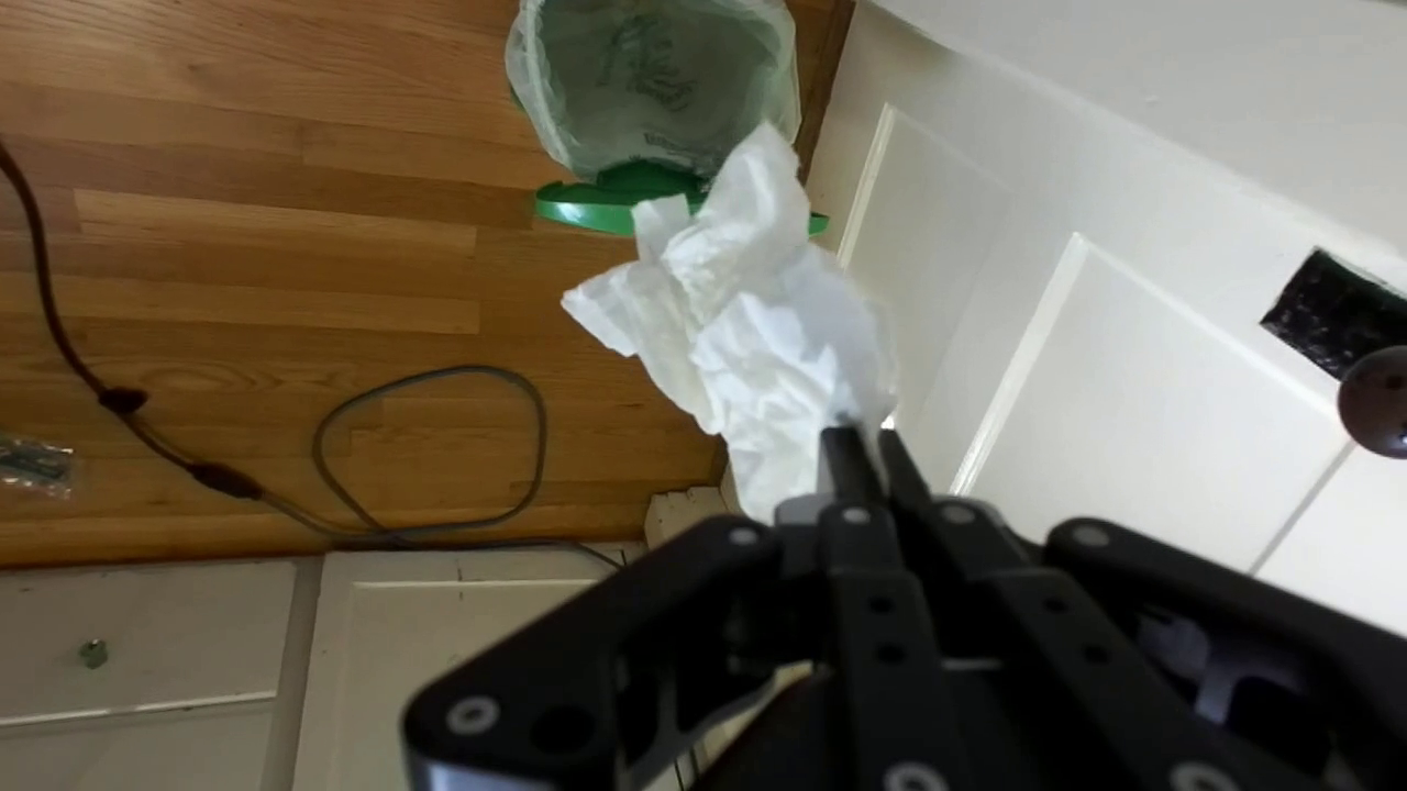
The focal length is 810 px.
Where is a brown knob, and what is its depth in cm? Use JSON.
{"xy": [1378, 402], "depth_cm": 41.0}
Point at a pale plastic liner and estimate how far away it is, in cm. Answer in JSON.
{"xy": [683, 70], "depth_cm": 98.1}
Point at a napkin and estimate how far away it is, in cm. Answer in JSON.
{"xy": [760, 319], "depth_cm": 17.5}
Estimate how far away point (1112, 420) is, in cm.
66.1
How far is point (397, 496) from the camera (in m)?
1.311
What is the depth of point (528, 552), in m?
1.446
